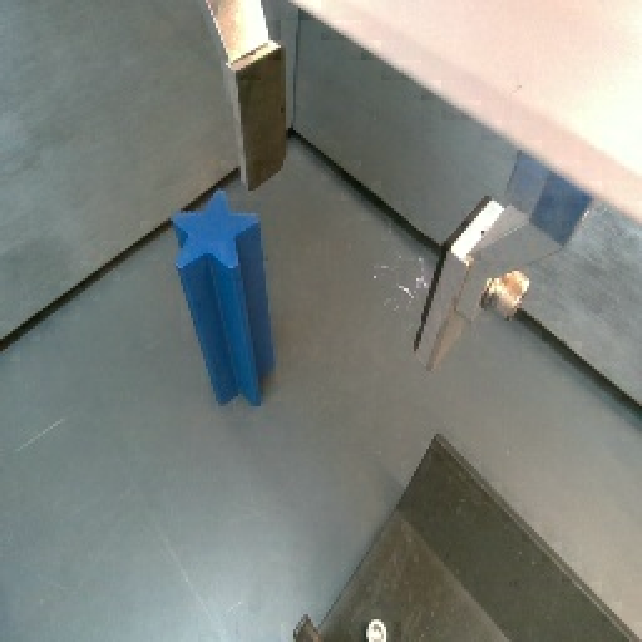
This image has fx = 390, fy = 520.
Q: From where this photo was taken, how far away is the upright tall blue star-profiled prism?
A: around 20.4 cm
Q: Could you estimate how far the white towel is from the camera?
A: I can't tell, because I don't see any white towel.
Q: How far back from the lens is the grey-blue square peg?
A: I can't answer that: there isn't a grey-blue square peg in the photo.
